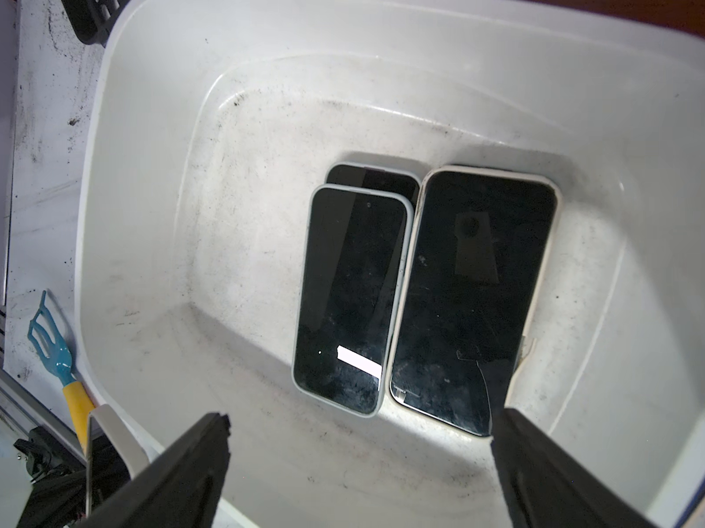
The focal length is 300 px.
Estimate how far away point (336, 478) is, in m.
0.21
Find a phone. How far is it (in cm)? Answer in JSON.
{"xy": [361, 221], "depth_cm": 20.7}
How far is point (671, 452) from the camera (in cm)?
11.0
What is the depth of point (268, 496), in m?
0.19
